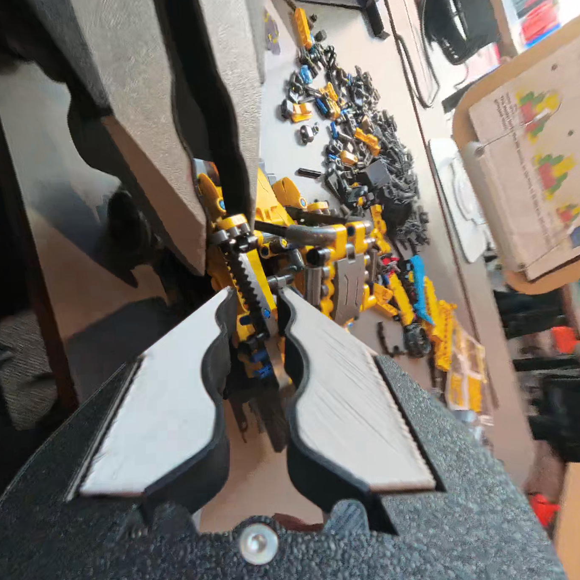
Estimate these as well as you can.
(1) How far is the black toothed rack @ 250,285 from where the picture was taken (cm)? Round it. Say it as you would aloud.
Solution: Fifteen centimetres.
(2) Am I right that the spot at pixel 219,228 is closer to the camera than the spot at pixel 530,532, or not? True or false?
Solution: False.
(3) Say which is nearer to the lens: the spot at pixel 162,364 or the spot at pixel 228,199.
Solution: The spot at pixel 162,364.
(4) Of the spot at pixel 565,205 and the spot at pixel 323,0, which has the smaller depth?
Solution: The spot at pixel 323,0.
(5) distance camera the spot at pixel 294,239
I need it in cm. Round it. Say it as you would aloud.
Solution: Fifteen centimetres.
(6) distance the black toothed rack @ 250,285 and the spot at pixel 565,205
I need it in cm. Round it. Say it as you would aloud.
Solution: Fifty-nine centimetres.
